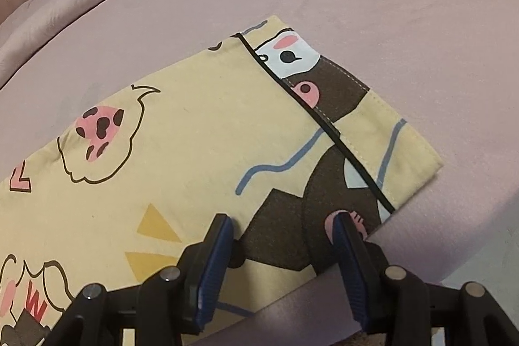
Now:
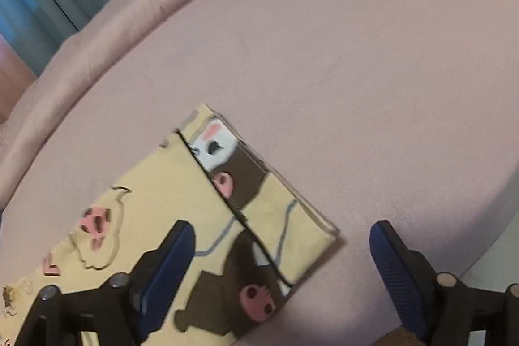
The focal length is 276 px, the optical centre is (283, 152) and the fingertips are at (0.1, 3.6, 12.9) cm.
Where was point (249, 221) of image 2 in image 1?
[343, 136]
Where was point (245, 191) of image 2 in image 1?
[337, 104]
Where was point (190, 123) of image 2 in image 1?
[255, 31]
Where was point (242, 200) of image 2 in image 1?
[333, 113]
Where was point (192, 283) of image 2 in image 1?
[256, 204]
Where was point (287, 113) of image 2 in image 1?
[368, 45]
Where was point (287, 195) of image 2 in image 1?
[394, 114]
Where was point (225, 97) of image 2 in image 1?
[288, 19]
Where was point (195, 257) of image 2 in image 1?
[263, 171]
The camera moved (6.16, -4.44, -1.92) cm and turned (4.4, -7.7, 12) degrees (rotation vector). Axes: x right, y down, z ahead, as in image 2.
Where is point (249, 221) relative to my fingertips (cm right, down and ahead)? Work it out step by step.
Same point in image 1: (343, 136)
Lens distortion: small
With the camera's turn undone = (343, 136) rotated by (-4.4, 7.7, -12) degrees = (380, 140)
Parallax in x = 380 - 249 = 131 px
Pixels from centre = 380 - 283 = 97 px
Depth = (focal length * move right - pixels from centre * move ahead) / parallax = (276 * 6.16 - 97 * (-1.92)) / 131 = (1700.16 - (-186.24)) / 131 = 1886.4 / 131 = 14.4 cm
Right of the camera = (x - centre x) * depth / focal length = (249 - 283) * 14.4 / 276 = -1.8 cm
Down from the camera = (y - centre y) * depth / focal length = (221 - 152) * 14.4 / 276 = 3.6 cm
Offset = (right, down, depth) - fingertips = (-1.8, 3.6, 14.4) - (0.1, 3.6, 12.9) = (-1.9, 0.0, 1.5) cm
Would closing now pinch that exact spot? maybe
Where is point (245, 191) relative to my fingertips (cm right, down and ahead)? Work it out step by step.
Same point in image 1: (337, 104)
Lens distortion: small
With the camera's turn undone = (337, 104) rotated by (-4.4, 7.7, -12) degrees = (366, 110)
Parallax in x = 366 - 245 = 121 px
Pixels from centre = 366 - 283 = 83 px
Depth = (focal length * move right - pixels from centre * move ahead) / parallax = (276 * 6.16 - 83 * (-1.92)) / 121 = (1700.16 - (-159.36)) / 121 = 1859.52 / 121 = 15.4 cm
Right of the camera = (x - centre x) * depth / focal length = (245 - 283) * 15.4 / 276 = -2.1 cm
Down from the camera = (y - centre y) * depth / focal length = (191 - 152) * 15.4 / 276 = 2.2 cm
Offset = (right, down, depth) - fingertips = (-2.1, 2.2, 15.4) - (0.1, 3.6, 12.9) = (-2.2, -1.4, 2.5) cm
Would closing now pinch that exact spot? no
